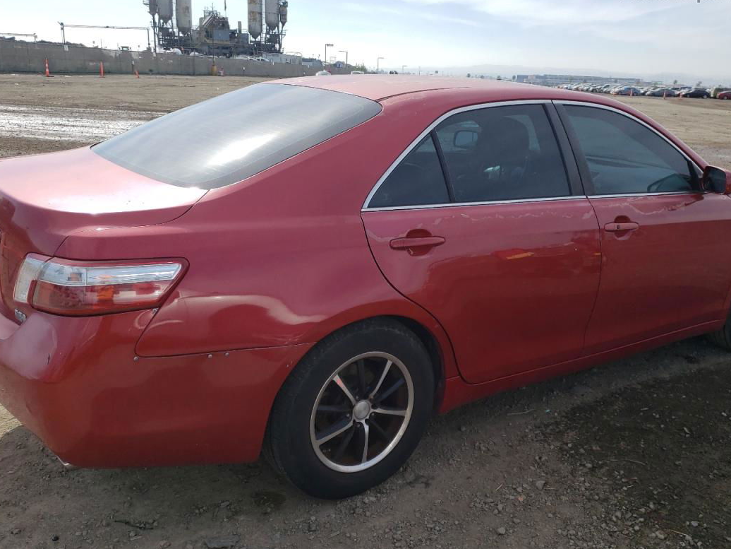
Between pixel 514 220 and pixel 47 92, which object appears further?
pixel 47 92

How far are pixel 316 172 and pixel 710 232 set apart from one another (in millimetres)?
2487

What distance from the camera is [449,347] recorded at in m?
2.90

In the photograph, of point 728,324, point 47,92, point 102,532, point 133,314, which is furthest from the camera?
point 47,92

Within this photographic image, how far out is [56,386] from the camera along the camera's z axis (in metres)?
2.20

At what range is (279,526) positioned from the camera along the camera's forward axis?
8.77 ft

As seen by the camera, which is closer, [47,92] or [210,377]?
[210,377]

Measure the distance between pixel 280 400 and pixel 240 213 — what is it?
27.3 inches

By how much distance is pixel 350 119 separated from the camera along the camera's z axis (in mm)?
2823

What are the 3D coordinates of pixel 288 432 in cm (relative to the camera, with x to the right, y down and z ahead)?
(-28, 59, 253)

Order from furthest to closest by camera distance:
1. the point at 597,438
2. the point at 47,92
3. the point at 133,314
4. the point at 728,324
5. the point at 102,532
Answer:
the point at 47,92, the point at 728,324, the point at 597,438, the point at 102,532, the point at 133,314

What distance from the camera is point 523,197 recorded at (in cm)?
313

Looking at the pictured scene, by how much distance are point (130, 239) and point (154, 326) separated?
0.29m

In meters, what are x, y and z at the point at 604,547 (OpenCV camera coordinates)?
(0.92, 1.06, 2.59)

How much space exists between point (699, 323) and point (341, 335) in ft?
8.41

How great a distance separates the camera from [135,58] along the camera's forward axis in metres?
48.8

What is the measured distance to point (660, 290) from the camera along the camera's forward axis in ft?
11.9

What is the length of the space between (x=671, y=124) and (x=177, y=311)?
83.7 feet

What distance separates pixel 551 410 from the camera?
143 inches

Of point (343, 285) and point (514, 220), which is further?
point (514, 220)

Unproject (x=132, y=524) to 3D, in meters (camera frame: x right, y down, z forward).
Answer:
(-0.90, 0.96, 2.66)

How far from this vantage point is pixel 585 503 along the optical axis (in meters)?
2.84

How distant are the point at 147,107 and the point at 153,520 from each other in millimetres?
19161
